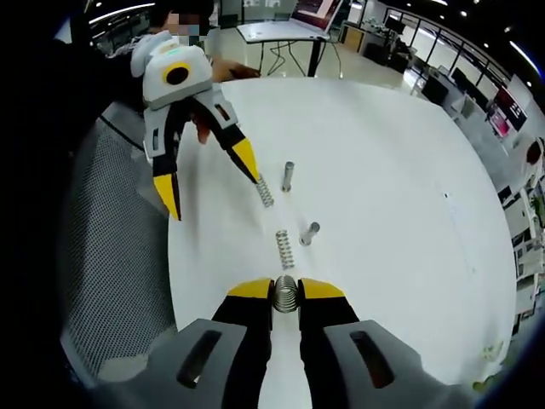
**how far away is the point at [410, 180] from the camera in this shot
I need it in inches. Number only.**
12.3

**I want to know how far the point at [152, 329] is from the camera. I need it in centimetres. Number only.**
16.6

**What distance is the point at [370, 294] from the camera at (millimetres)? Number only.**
209

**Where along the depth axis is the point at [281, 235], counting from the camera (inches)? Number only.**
9.7

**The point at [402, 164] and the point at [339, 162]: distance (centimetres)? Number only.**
16.6

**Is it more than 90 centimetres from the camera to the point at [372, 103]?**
no

